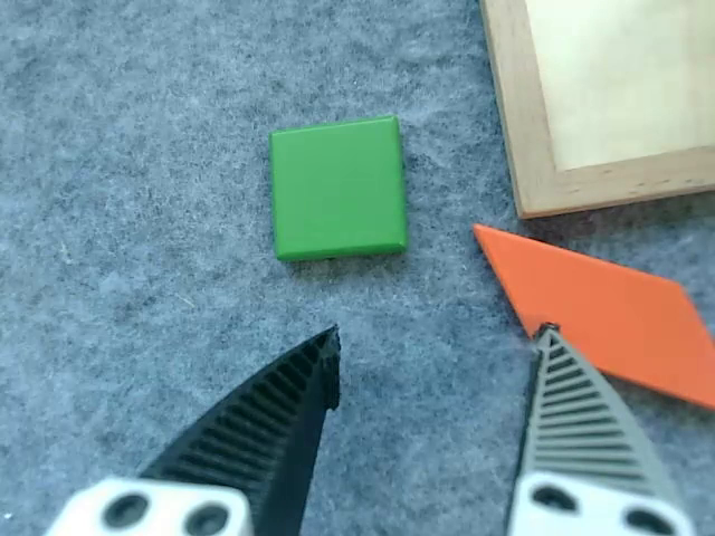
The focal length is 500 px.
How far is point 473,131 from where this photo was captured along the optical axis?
5.31 inches

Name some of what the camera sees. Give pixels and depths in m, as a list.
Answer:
- green square (337,189): 0.129 m

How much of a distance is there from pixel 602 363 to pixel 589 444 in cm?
3.3

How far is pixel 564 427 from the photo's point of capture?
9.4 cm

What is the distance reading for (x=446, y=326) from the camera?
0.13 metres

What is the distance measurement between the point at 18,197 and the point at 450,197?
12.8 centimetres

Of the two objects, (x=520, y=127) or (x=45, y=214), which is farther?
(x=45, y=214)

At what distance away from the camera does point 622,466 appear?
84 mm

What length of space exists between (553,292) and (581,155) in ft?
0.12

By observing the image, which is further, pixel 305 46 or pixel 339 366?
pixel 305 46

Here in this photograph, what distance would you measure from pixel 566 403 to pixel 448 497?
0.151 feet

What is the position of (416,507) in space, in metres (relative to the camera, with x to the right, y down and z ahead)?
(0.015, 0.061, 0.128)

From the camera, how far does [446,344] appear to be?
0.428ft

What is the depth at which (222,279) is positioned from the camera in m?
0.14

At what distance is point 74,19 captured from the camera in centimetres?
15.5

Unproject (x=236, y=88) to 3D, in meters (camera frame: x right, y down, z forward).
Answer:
(-0.035, -0.051, 0.145)

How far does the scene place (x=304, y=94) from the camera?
142mm
